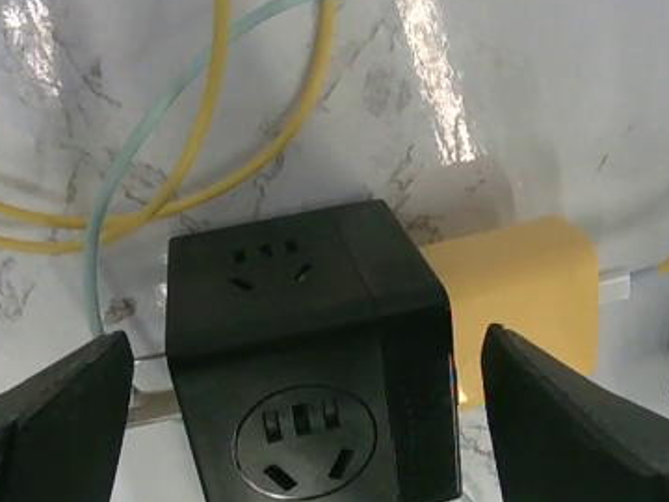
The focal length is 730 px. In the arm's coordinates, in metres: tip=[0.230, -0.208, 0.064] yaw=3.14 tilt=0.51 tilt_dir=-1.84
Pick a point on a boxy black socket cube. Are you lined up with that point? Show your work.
Boxy black socket cube: pixel (311, 335)
Where the gripper would land: (303, 350)
Gap right in the picture ~ 0.002 m
Gap up in the picture ~ 0.005 m
Picture right, in the arm's axes = (cos(yaw), sin(yaw)) = (cos(3.14), sin(3.14)) = (-1.000, 0.002)
Picture up, in the arm's axes = (-sin(yaw), cos(yaw)) = (-0.002, -1.000)
Move = gap right * picture right + gap up * picture up = 0.002 * (-1.000, 0.002) + 0.005 * (-0.002, -1.000) = (-0.002, -0.005) m
Target = tip + move = (0.230, -0.208) + (-0.002, -0.005) = (0.228, -0.213) m
Length of the move = sqrt((-0.002)**2 + (-0.005)**2) = 0.005 m
Lined up (within 0.02 m)? 0.005 < 0.02, so yes
